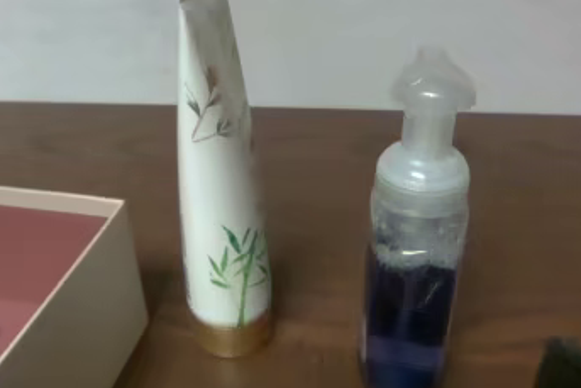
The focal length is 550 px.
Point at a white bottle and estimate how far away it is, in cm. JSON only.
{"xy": [424, 173], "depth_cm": 23.2}
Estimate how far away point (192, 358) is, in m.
0.32
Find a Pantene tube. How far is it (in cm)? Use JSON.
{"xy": [224, 244], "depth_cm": 27.3}
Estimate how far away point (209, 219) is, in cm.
26.5
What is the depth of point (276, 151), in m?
0.53
